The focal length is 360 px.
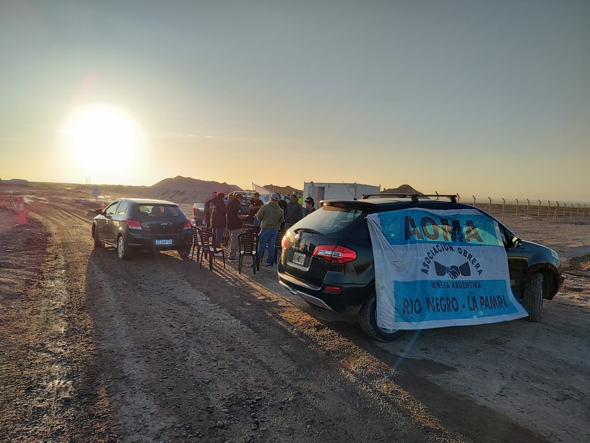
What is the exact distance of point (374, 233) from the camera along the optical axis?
4645 mm

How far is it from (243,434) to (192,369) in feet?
3.96

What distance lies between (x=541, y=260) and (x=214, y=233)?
307 inches

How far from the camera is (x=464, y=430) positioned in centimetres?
294

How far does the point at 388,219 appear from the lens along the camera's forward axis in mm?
4785

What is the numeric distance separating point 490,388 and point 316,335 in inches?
81.9

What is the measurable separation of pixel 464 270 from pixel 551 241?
13.3 metres

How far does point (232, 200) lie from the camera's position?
9.73 meters

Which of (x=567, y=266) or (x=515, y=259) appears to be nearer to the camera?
(x=515, y=259)

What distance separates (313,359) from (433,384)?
129 cm

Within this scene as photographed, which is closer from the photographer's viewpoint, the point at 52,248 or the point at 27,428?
the point at 27,428

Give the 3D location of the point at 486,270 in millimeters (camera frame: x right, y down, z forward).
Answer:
(2804, 720, 5258)

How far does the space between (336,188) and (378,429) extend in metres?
20.7

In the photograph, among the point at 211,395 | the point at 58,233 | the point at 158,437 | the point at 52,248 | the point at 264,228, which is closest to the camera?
the point at 158,437

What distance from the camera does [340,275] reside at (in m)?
4.48

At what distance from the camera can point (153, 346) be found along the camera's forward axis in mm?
4281

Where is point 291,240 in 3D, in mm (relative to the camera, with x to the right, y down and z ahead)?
(-60, 284, 5441)

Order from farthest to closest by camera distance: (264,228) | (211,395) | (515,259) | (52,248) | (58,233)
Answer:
(58,233) > (52,248) > (264,228) > (515,259) > (211,395)

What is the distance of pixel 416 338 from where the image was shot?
4961mm

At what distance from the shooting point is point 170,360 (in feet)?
13.0

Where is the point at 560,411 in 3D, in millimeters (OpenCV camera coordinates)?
(2429, 1734, 3275)

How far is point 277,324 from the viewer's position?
516 cm

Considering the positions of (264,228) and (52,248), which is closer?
(264,228)
